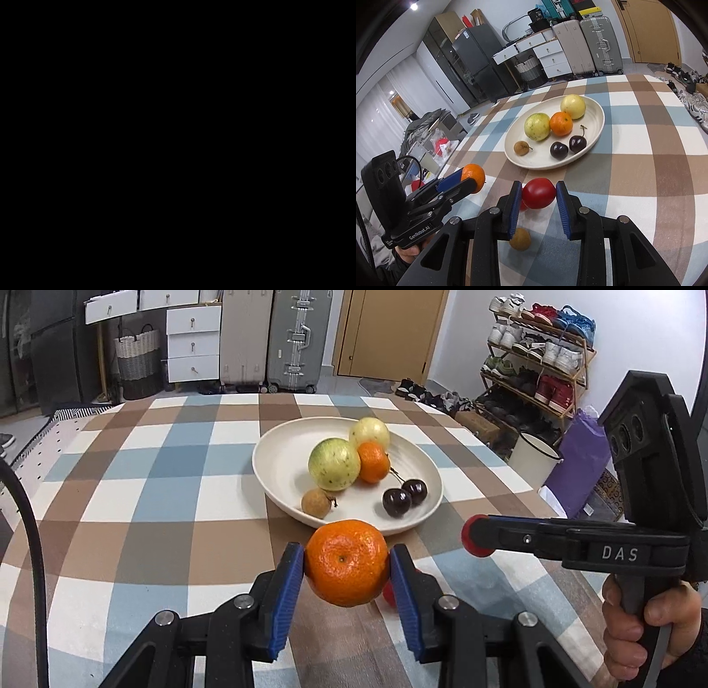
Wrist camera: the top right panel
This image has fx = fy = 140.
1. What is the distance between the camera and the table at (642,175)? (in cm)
14.6 cm
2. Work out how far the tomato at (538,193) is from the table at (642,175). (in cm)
14.7 cm
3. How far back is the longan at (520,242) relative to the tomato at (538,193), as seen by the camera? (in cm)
2.1 cm
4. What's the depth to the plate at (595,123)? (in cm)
24.1 cm
